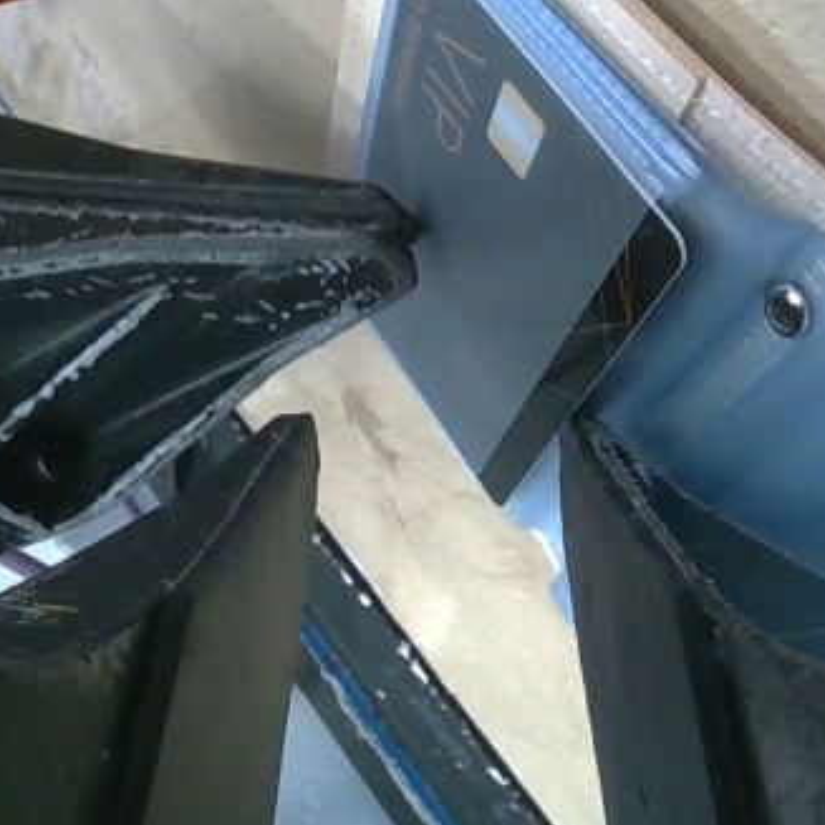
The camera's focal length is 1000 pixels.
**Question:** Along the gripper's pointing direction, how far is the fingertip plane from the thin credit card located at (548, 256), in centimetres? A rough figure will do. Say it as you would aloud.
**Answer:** One centimetre.

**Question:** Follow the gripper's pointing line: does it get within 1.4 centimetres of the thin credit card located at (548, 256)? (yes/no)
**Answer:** No.

